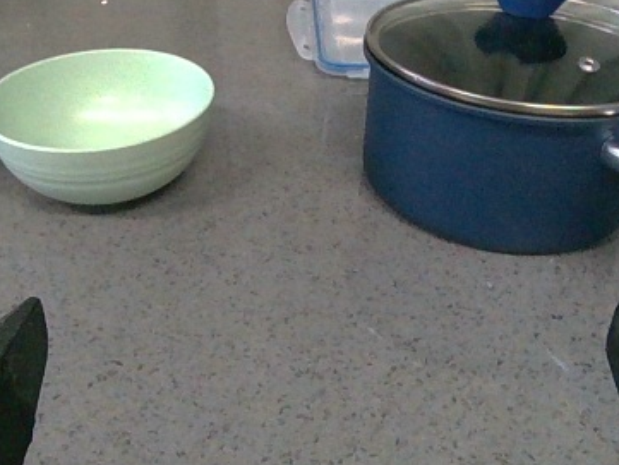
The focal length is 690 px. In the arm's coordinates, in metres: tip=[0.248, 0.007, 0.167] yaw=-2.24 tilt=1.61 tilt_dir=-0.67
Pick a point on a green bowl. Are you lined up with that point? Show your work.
Green bowl: at (91, 126)
Going straight down, the gripper lands: below the picture
Gap right in the picture ≈ -0.119 m
Gap up in the picture ≈ 0.326 m
Picture right, in the arm's axes = (cos(yaw), sin(yaw)) = (cos(-2.24), sin(-2.24)) = (-0.620, -0.784)
Picture up, in the arm's axes = (-sin(yaw), cos(yaw)) = (0.784, -0.620)
Move = gap right × picture right + gap up × picture up = -0.119 × (-0.620, -0.784) + 0.326 × (0.784, -0.620) = (0.329, -0.109) m
New position = tip + move = (0.248, 0.007) + (0.329, -0.109) = (0.577, -0.102) m
Length of the move = √(0.329² + (-0.109)²) = 0.347 m
Lined up (within 0.02 m)? 0.347 ≥ 0.02, so no
